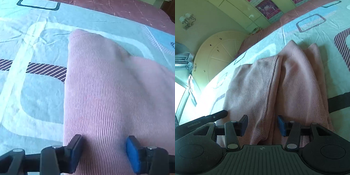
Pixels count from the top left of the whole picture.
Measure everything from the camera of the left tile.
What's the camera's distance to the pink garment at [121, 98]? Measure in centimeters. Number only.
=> 18.8
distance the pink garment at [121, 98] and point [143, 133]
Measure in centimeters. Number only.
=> 4.4
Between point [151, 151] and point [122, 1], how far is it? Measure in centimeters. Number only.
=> 166.6
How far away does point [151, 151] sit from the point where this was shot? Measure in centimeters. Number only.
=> 10.1
